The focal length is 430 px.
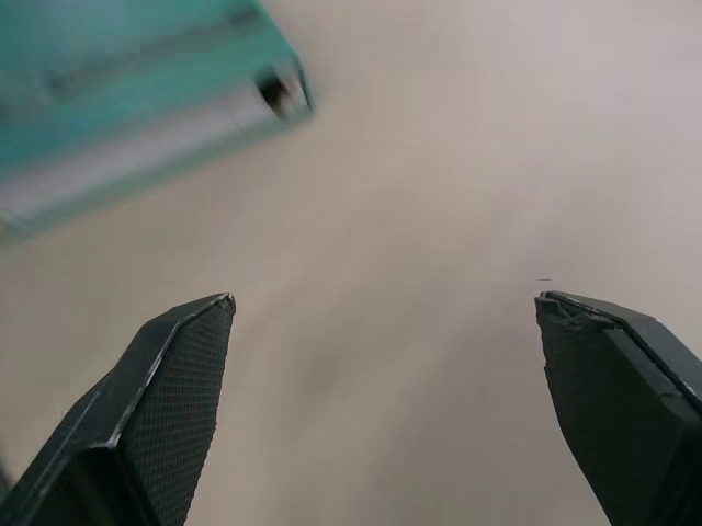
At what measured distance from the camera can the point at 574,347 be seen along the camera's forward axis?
0.270 ft

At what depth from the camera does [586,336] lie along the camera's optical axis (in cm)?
7.8

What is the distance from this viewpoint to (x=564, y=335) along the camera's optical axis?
0.087 m

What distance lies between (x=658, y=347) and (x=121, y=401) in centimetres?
8.0

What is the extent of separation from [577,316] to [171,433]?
2.95 inches

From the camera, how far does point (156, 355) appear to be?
6.7cm

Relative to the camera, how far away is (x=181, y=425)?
0.070 metres

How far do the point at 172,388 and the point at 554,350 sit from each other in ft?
0.245

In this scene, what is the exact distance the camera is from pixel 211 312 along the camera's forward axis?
0.088 meters

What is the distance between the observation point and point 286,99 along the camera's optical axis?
21.1 cm

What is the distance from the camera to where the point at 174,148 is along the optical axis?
8.00 inches

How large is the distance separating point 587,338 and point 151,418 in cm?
7.4

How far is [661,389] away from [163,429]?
7.3cm

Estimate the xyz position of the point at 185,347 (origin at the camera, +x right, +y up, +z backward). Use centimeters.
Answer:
(-2.7, -1.5, -7.4)

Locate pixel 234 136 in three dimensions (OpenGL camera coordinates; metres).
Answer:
(-0.054, 0.061, -0.210)

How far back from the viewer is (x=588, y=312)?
80 mm

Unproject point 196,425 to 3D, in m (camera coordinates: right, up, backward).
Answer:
(-0.026, -0.029, -0.077)

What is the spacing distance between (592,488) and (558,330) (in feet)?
0.096
